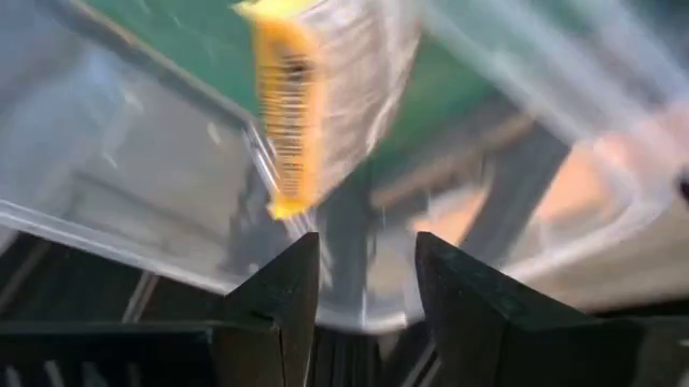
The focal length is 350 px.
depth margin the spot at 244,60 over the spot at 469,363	179mm.
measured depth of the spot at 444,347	84mm.
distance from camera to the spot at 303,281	77mm.
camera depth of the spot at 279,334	61mm.
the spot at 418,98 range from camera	255mm.
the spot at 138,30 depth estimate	242mm.
